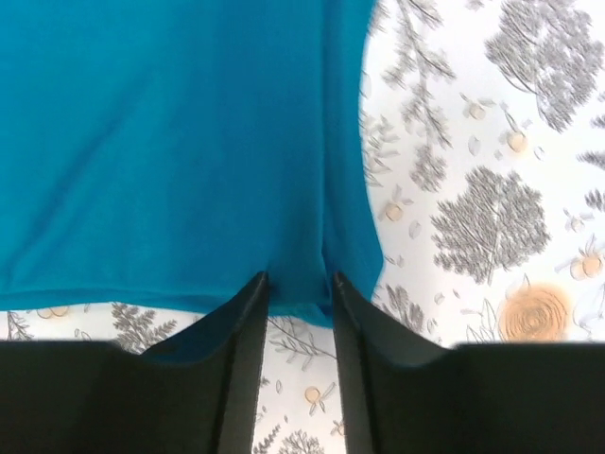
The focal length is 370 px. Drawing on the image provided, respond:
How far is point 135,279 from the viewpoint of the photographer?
165mm

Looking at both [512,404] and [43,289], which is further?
[43,289]

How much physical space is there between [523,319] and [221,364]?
194mm

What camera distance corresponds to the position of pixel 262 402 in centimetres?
20.1

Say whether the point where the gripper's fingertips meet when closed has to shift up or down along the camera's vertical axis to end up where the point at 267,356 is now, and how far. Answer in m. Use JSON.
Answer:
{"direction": "down", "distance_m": 0.047}

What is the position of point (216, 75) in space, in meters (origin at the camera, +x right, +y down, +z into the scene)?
(-0.036, -0.064, 0.153)

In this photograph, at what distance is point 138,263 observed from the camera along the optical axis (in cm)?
16.4

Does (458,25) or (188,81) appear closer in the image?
(188,81)

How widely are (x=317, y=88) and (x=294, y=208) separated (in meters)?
0.053

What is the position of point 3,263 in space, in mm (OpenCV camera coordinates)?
(-128, 14, 157)

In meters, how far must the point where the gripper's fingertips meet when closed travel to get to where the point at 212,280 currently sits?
0.043

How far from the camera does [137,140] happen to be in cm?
15.4

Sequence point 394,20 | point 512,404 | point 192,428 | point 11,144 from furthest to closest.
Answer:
point 394,20, point 11,144, point 192,428, point 512,404

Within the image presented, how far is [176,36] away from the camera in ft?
0.488

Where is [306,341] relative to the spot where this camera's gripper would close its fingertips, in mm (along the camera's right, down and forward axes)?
(3, 40, 48)

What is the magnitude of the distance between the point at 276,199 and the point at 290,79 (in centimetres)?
5.1

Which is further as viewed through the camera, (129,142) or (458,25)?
(458,25)

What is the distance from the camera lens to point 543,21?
179mm

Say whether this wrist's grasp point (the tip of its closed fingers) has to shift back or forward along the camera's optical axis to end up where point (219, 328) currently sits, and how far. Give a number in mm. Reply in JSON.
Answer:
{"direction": "back", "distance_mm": 61}

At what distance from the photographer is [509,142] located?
187 mm

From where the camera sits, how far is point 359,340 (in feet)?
0.268

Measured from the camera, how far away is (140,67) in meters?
0.149

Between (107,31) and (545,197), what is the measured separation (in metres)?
0.219

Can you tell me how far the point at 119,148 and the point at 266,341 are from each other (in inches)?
4.61

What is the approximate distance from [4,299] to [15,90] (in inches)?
3.61

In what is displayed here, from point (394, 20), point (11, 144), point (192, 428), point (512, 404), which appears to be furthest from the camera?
point (394, 20)

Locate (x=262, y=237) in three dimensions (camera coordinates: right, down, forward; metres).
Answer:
(-0.018, 0.003, 0.164)
